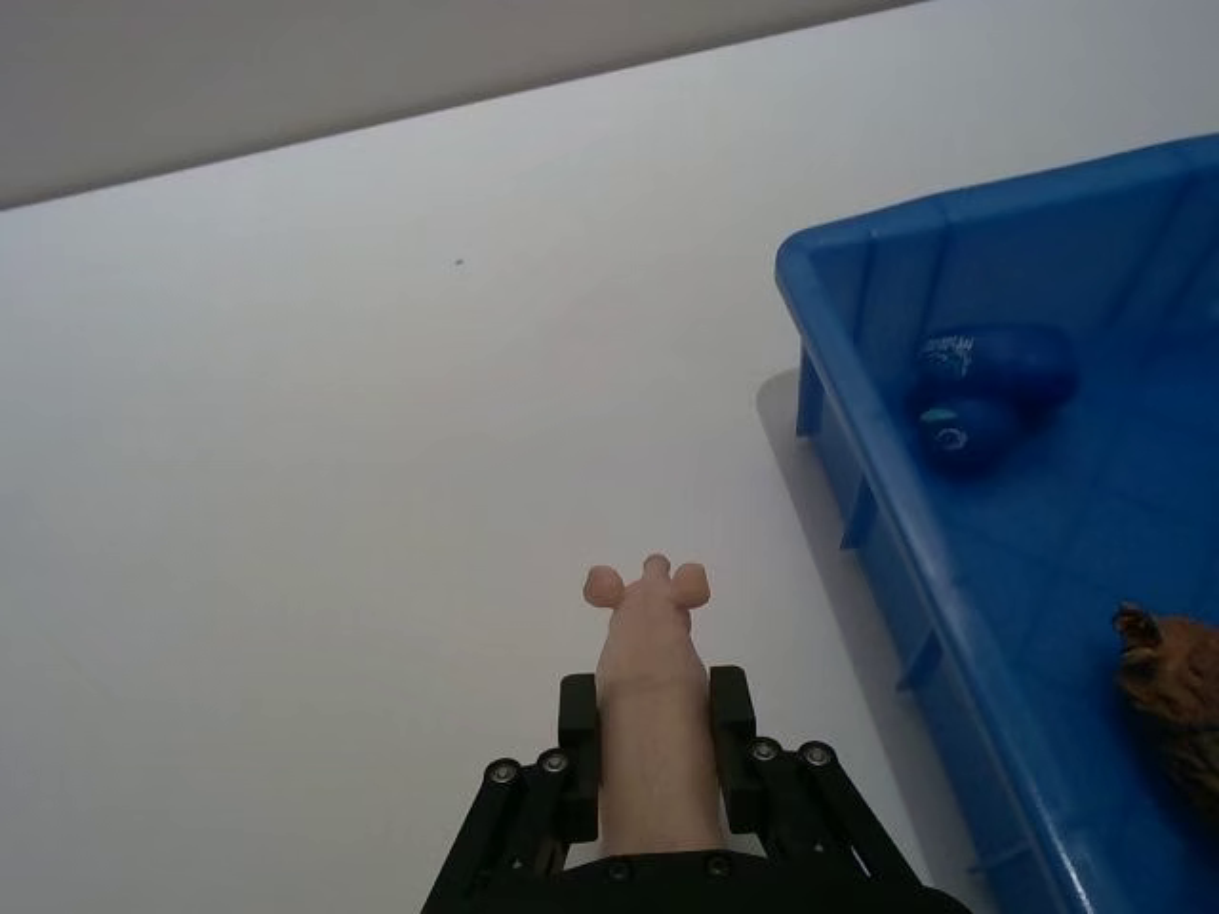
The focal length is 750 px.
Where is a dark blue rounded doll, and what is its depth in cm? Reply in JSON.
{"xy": [981, 391], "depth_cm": 22.5}
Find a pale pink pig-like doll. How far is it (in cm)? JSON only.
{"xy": [652, 715], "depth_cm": 15.9}
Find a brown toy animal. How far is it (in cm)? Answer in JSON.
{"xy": [1172, 688], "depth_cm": 17.3}
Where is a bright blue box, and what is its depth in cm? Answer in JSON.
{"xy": [1067, 631], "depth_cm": 20.6}
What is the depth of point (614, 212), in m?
0.344
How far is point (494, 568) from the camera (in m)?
0.247
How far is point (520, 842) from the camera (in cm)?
13.5
